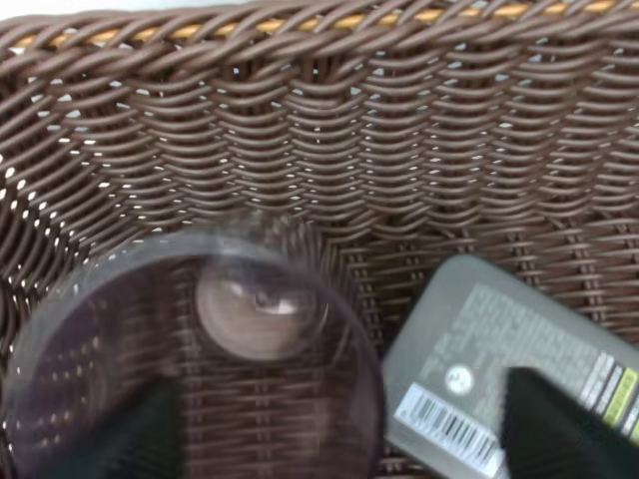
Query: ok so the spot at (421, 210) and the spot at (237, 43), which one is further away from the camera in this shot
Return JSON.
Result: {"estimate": "spot at (421, 210)"}
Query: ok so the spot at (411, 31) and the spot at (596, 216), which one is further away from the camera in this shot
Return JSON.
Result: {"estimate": "spot at (596, 216)"}
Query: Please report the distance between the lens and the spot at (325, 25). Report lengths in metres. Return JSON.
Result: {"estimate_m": 0.179}
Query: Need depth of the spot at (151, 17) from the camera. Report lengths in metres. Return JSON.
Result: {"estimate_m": 0.178}
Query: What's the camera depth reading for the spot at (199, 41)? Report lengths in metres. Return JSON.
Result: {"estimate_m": 0.180}
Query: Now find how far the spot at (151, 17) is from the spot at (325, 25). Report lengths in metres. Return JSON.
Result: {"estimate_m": 0.051}
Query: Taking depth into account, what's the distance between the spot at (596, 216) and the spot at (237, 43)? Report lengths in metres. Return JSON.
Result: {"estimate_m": 0.173}
